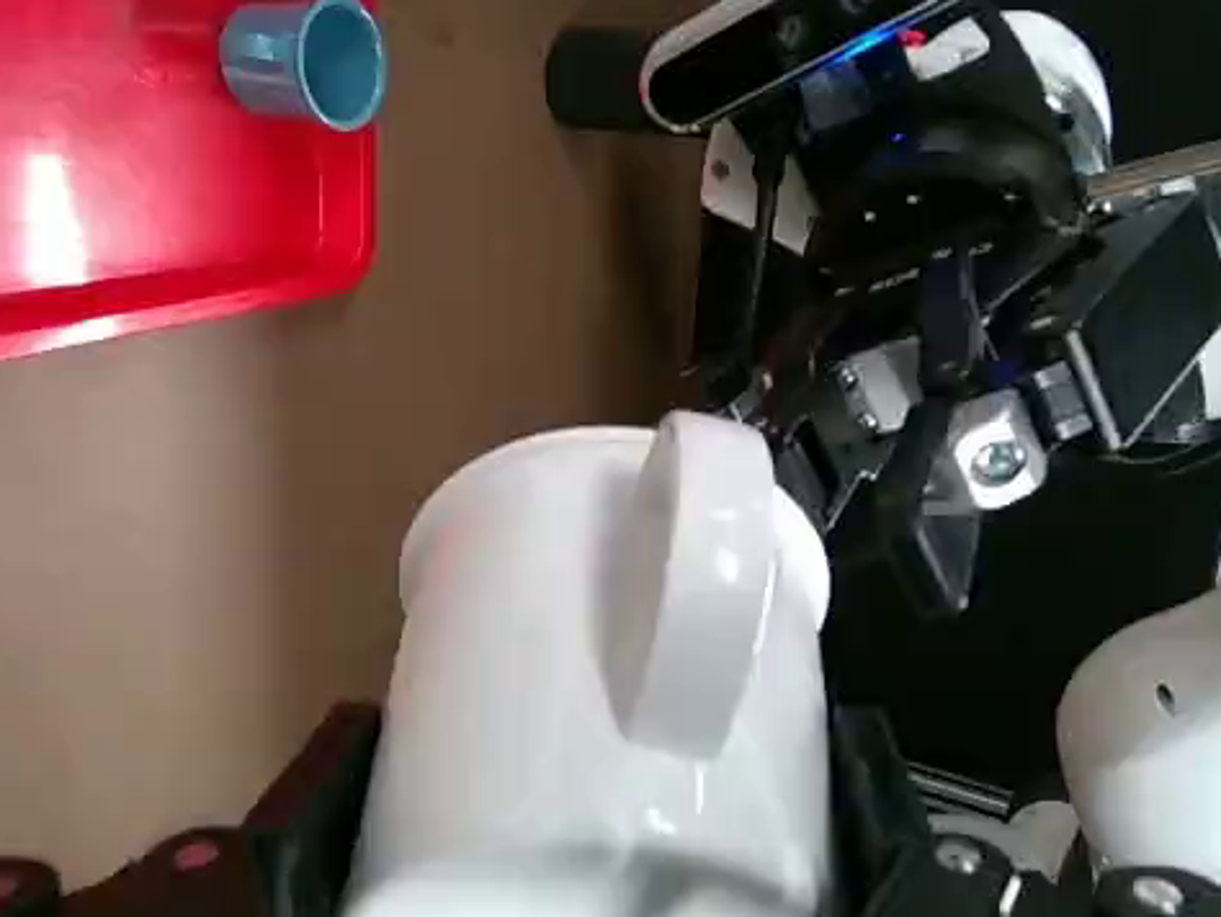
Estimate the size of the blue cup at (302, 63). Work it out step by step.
True size ≈ 9.6 cm
Opposite edges: (222, 63), (385, 63)
Size in pixels = 385 - 222 = 163 px
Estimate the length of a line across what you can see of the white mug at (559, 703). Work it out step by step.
True size ≈ 5.7 cm
Opposite edges: (390, 703), (823, 703)
Size in pixels = 823 - 390 = 433 px
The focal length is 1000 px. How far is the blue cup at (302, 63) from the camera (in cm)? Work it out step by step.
Distance = focal length * true size / size in pixels = 1000 * 9.6 / 163 = 58.9 cm
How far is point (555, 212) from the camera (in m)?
0.999
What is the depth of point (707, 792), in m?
0.115
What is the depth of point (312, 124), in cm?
67.9
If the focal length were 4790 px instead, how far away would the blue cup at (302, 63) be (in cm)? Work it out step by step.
Distance = focal length * true size / size in pixels = 4790 * 9.6 / 163 = 282.1 cm
